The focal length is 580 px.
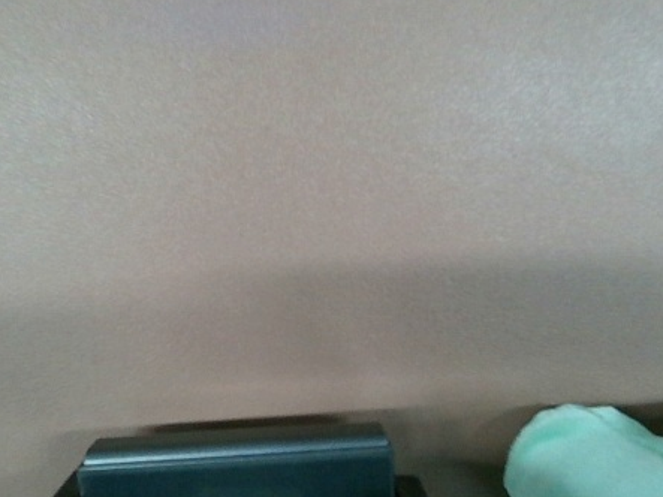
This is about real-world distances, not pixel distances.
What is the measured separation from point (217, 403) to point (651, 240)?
12.8 centimetres

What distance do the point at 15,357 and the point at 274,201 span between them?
0.081m

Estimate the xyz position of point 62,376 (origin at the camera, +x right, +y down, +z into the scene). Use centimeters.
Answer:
(-7.3, 3.4, 14.9)

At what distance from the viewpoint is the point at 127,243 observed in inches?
5.90

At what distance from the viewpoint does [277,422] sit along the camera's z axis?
15.6cm

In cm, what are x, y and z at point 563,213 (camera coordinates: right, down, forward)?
(6.3, -0.9, 16.3)

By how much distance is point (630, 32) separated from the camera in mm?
163

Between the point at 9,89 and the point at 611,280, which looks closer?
the point at 9,89

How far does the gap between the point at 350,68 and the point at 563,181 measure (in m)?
0.065

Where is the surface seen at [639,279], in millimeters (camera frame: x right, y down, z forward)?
(85, 9, 166)

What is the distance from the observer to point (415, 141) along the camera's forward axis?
0.517 ft

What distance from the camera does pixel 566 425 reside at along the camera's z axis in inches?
5.98

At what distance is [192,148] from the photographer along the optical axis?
15.1cm

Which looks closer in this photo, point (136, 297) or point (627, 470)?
point (627, 470)

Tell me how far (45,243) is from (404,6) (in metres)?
0.112

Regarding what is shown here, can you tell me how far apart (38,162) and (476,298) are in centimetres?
12.2

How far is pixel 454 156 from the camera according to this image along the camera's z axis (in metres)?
0.159

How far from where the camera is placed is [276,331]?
155 mm

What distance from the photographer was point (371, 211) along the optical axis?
157 mm

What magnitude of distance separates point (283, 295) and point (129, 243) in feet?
0.141
